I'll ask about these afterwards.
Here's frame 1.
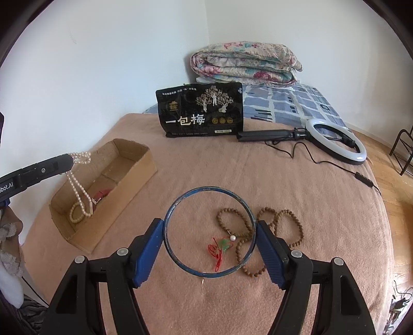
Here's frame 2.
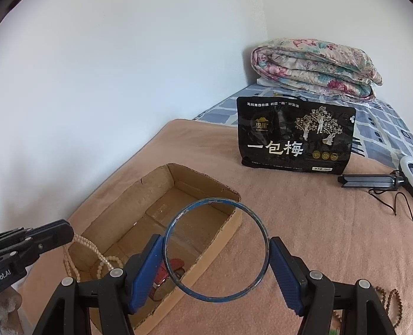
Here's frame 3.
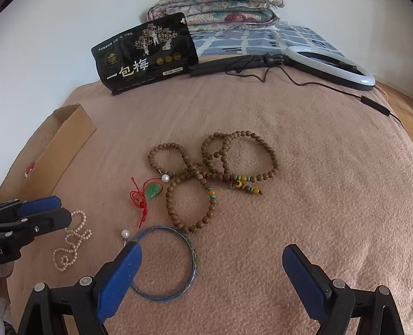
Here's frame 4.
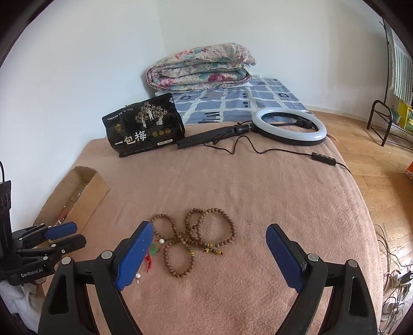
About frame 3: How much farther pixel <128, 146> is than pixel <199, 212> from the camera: 87 millimeters.
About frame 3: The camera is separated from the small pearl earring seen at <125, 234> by 160 millimeters.
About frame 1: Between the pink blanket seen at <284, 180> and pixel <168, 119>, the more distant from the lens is pixel <168, 119>.
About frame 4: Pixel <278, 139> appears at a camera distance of 388 millimeters.
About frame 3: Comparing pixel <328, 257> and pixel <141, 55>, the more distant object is pixel <141, 55>.
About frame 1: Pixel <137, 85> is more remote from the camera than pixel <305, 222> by 379 millimeters.
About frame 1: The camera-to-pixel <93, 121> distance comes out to 469 millimeters.
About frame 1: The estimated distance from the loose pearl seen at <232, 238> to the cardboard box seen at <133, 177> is 214 millimeters.
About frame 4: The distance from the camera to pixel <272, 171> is 317 millimeters.
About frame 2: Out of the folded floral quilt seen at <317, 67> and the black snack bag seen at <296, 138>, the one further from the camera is the folded floral quilt.
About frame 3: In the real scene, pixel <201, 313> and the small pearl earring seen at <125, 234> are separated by 103 millimeters, point to point.
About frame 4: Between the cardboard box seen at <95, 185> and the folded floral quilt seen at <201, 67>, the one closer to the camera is the cardboard box.
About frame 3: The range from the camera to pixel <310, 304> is 59 millimeters.
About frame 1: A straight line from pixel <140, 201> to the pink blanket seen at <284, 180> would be 297 millimeters long.
